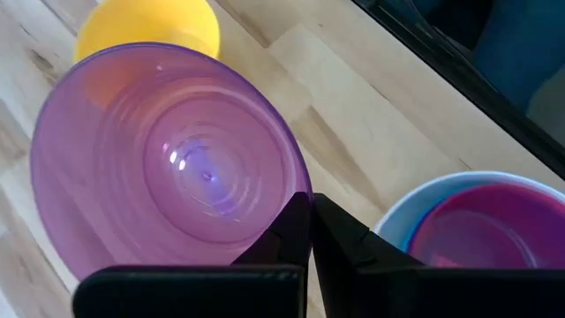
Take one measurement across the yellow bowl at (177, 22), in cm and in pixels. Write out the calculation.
Physical span ≈ 11.9 cm
Edge pixels: (79, 31), (218, 27)
Span in the image = √((218 - 79)² + (31 - 27)²) = 139 px
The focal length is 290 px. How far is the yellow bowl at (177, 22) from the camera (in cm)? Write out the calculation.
Distance = focal length · physical span / span in the image = 290 · 11.9 / 139 = 24.8 cm
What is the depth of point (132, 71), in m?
0.12
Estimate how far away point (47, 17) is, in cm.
30.5
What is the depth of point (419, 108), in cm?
25.5
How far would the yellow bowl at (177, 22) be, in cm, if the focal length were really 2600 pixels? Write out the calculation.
Distance = focal length · physical span / span in the image = 2600 · 11.9 / 139 = 222.6 cm
